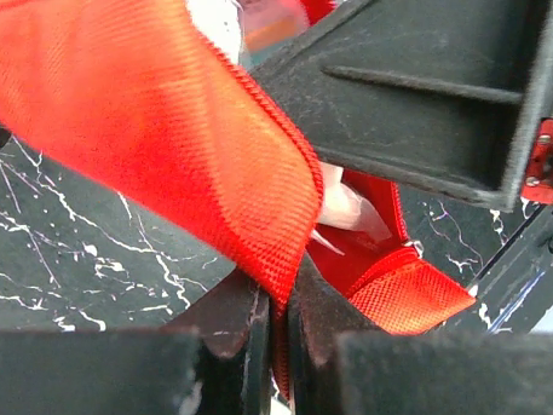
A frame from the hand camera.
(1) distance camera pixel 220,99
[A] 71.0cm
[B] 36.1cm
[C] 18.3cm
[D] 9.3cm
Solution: [D] 9.3cm
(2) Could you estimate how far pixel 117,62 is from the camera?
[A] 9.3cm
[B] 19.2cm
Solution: [A] 9.3cm
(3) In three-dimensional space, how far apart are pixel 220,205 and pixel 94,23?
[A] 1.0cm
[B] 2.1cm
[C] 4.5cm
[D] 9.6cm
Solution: [C] 4.5cm
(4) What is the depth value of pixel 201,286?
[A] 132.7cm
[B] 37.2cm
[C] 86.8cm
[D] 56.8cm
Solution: [B] 37.2cm
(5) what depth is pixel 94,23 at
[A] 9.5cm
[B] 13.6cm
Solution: [A] 9.5cm
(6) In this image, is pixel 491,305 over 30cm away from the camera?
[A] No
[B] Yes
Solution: [B] Yes
